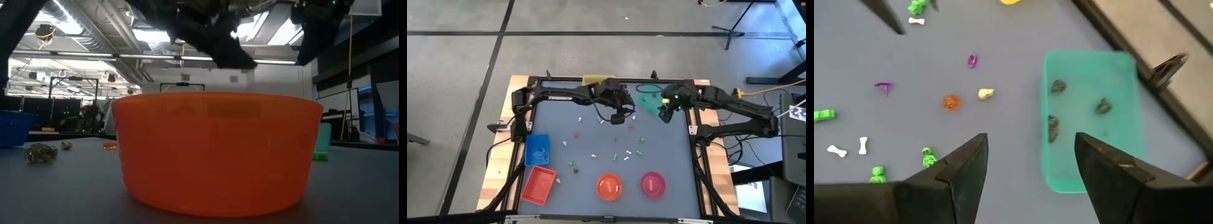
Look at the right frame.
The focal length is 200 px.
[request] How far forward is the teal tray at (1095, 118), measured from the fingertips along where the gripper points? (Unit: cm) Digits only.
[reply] 20.5
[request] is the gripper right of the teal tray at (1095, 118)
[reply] nope
